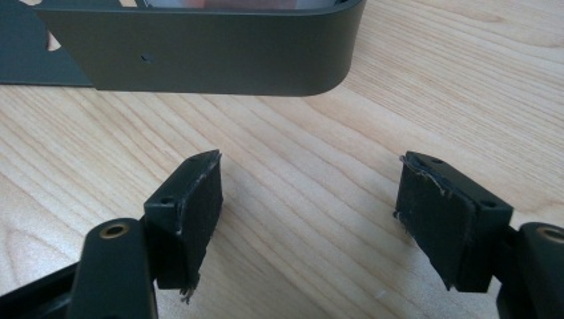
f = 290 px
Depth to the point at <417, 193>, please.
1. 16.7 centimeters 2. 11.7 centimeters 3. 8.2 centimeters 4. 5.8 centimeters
3
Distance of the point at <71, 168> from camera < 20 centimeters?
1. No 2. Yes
2
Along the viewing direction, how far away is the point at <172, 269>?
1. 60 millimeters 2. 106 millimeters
1
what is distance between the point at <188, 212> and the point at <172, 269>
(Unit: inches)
0.5 inches.
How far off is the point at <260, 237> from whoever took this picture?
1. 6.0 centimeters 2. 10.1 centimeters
2
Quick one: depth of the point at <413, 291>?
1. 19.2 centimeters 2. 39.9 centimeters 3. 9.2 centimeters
3
